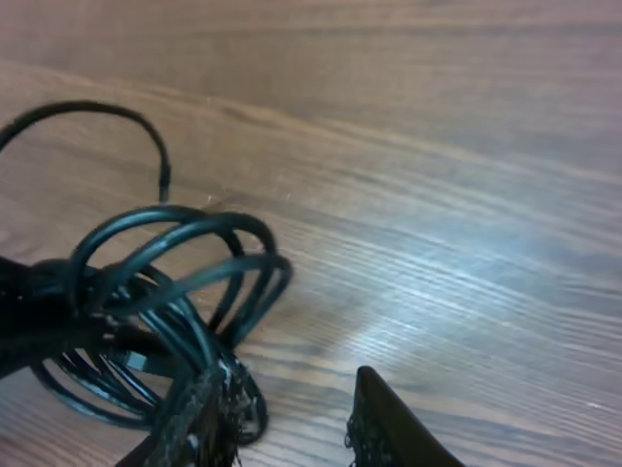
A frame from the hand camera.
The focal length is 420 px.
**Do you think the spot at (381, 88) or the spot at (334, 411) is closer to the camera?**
Closer: the spot at (334, 411)

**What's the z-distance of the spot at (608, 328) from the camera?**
I'd estimate 251 mm.

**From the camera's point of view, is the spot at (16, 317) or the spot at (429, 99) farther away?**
Probably the spot at (429, 99).

